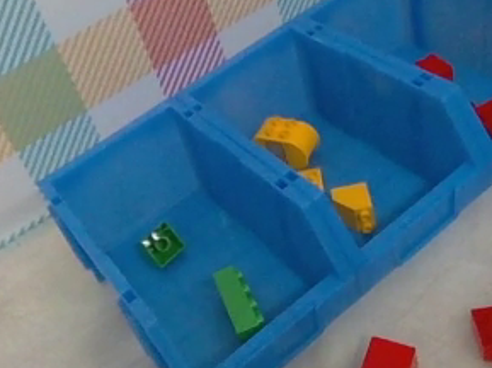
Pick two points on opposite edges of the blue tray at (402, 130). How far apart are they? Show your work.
Real span ≈ 24.6 cm
Opposite edges: (257, 45), (410, 254)
Apparent span = sqrt((410 - 257)^2 + (254 - 45)^2) = 259 px
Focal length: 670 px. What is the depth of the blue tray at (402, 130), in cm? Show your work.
Distance from the camera = focal length * real span / apparent span = 670 * 24.6 / 259 = 63.6 cm
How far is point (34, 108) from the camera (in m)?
0.70
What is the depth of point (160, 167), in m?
0.65
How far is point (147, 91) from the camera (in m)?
0.76
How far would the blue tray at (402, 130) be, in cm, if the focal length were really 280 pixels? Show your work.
Distance from the camera = focal length * real span / apparent span = 280 * 24.6 / 259 = 26.6 cm
